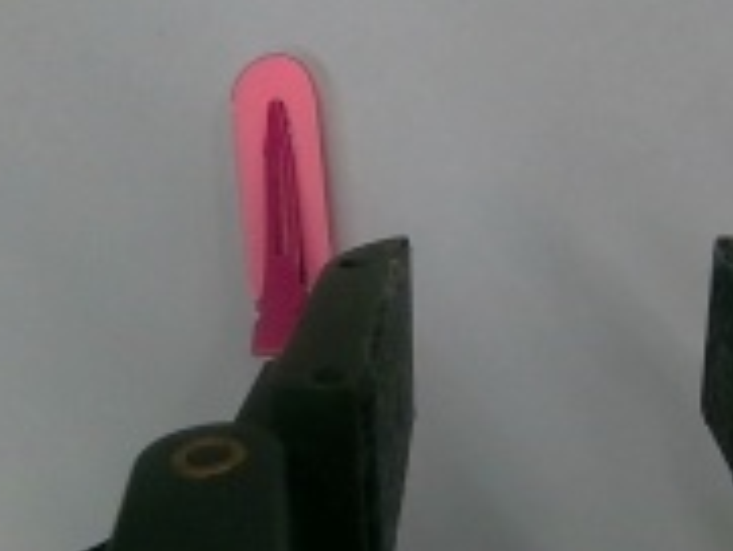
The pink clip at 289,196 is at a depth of 0.149 metres.
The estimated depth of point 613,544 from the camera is 0.137 metres.
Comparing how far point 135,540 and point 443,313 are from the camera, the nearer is point 135,540.
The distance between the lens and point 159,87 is 0.162 metres.
